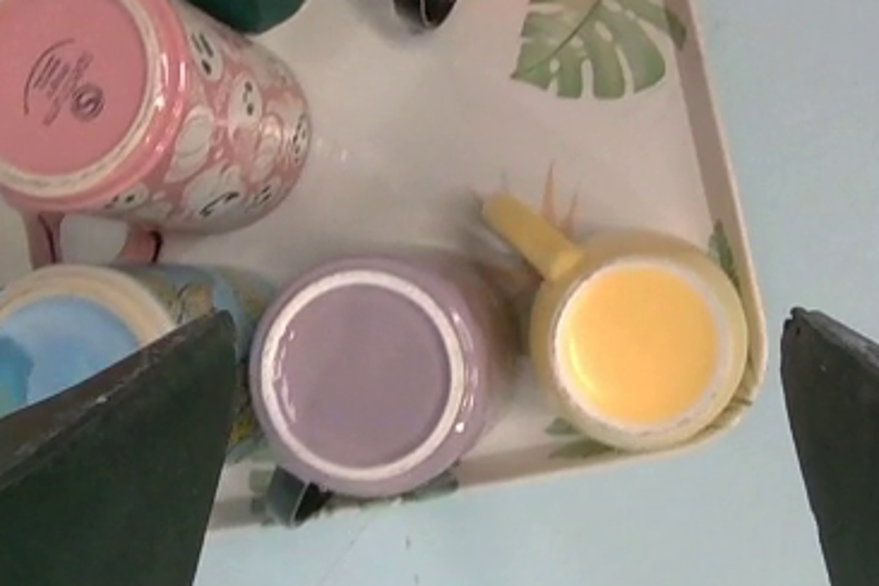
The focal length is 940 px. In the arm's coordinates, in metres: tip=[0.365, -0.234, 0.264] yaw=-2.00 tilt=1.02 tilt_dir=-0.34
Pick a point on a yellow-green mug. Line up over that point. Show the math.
Yellow-green mug: pixel (637, 332)
Going straight down, the gripper lands at: (587, 335)
Gap right in the picture ≈ 0.015 m
Gap up in the picture ≈ 0.000 m
Picture right, in the arm's axes = (cos(yaw), sin(yaw)) = (cos(-2.00), sin(-2.00)) = (-0.416, -0.909)
Picture up, in the arm's axes = (-sin(yaw), cos(yaw)) = (0.909, -0.416)
Move = gap right × picture right + gap up × picture up = 0.015 × (-0.416, -0.909) + 0.000 × (0.909, -0.416) = (-0.006, -0.014) m
Goal = tip + move = (0.365, -0.234) + (-0.006, -0.014) = (0.359, -0.248) m
Distance to move = √((-0.006)² + (-0.014)²) = 0.015 m
Lined up before the move (within 0.02 m)? 0.015 < 0.02, so yes
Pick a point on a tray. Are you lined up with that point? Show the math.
Tray: pixel (555, 92)
Going straight down, the gripper lands at: (587, 335)
Gap right in the picture ≈ -0.020 m
Gap up in the picture ≈ 0.103 m
Picture right, in the arm's axes = (cos(yaw), sin(yaw)) = (cos(-2.00), sin(-2.00)) = (-0.416, -0.909)
Picture up, in the arm's axes = (-sin(yaw), cos(yaw)) = (0.909, -0.416)
Move = gap right × picture right + gap up × picture up = -0.020 × (-0.416, -0.909) + 0.103 × (0.909, -0.416) = (0.102, -0.025) m
Goal = tip + move = (0.365, -0.234) + (0.102, -0.025) = (0.467, -0.259) m
Distance to move = √(0.102² + (-0.025)²) = 0.105 m
Lined up (within 0.02 m)? 0.105 ≥ 0.02, so no
